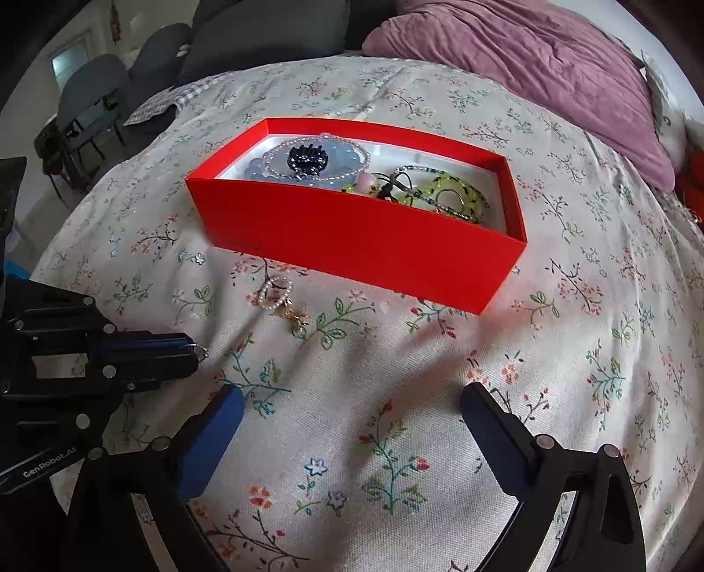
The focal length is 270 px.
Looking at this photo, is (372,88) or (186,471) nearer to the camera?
(186,471)

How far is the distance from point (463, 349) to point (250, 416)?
0.353 feet

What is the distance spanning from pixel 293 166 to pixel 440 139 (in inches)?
3.76

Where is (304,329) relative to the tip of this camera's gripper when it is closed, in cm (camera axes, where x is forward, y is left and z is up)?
(0.8, 2.6, 2.7)

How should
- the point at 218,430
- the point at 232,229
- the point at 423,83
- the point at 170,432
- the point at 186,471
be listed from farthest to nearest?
the point at 423,83, the point at 232,229, the point at 170,432, the point at 218,430, the point at 186,471

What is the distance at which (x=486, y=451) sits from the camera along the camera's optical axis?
83mm

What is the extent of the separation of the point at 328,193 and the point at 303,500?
0.13 m

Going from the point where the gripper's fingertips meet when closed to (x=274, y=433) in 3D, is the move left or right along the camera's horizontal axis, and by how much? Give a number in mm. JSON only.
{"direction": "left", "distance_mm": 37}

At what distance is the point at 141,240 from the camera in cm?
16.9

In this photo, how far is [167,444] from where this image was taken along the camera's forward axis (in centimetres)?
6.2

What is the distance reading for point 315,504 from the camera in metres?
0.10

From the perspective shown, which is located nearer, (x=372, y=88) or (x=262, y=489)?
(x=262, y=489)

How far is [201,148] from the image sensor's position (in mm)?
246

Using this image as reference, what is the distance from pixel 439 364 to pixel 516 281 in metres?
0.08

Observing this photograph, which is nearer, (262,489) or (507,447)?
(507,447)

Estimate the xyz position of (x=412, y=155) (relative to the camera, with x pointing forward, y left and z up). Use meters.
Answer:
(0.155, -0.039, 0.102)

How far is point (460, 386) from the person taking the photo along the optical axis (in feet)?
0.38

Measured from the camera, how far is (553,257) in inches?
6.30

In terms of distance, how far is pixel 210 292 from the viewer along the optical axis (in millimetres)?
150

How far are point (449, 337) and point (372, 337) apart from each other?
39mm

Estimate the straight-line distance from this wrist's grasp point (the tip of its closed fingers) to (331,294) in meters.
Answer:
0.05

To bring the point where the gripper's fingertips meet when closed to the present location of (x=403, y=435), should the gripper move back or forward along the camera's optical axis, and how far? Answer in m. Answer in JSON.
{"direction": "back", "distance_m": 0.020}

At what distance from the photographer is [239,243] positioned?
0.15 metres

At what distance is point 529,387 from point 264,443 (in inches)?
5.18

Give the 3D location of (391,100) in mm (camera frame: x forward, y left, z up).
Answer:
(266, -48, 265)

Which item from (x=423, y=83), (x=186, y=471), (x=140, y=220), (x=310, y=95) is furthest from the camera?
(x=310, y=95)

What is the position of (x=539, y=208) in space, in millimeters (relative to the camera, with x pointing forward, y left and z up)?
(184, -163, 89)
